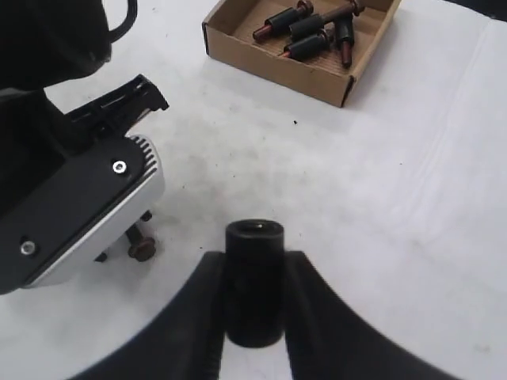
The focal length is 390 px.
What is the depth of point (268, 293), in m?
0.11
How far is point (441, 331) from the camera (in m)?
0.28
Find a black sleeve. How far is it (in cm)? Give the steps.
Pixel: (252, 279)
Edges: (250, 347), (256, 219)
Apparent span = sqrt((256 - 250)^2 + (347 - 219)^2) = 128 px
Actual span ≈ 3.6 cm
Distance = focal length * actual span / apparent span = 390 * 3.6 / 128 = 11.0 cm
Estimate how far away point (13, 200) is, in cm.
15.5
